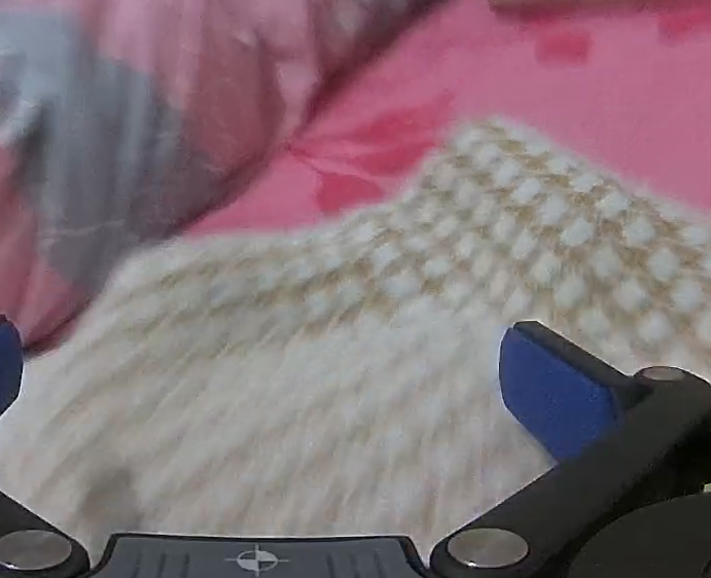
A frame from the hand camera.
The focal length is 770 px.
what's the real distance the surface at (561, 510) to the surface at (639, 166)
Answer in centimeters. A rough figure will do.
31 centimeters
Straight-line distance, the surface at (309, 196) to the surface at (535, 525)? Answer in centimeters. A rough figure will do.
42 centimeters
How far from the camera would you say the surface at (639, 166) is? Answer in centimeters. A rough figure will do.
35 centimeters
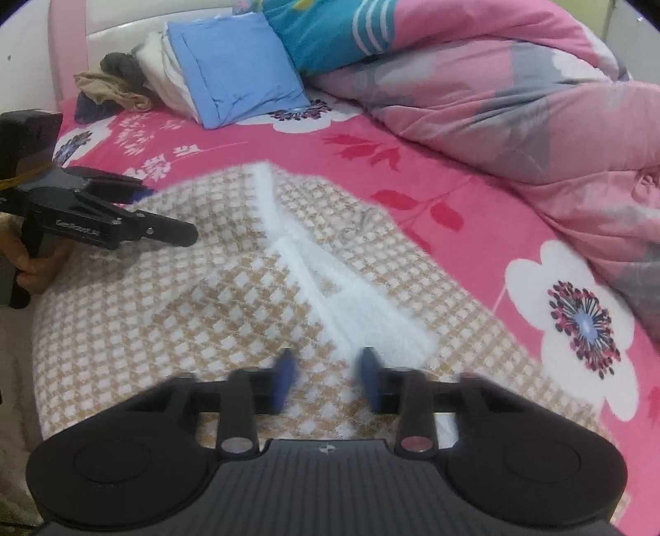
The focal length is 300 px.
what's the real distance the surface at (230, 128) to the surface at (450, 91)
Answer in centimeters. A rough figure will do.
37 centimeters
Straight-line distance, the surface at (142, 136) to the surface at (150, 336)? Answer in centimeters. A rough figure will do.
43 centimeters
How far from the camera would you say the surface at (230, 128) is? Answer in centimeters. A rough figure will do.
46 centimeters
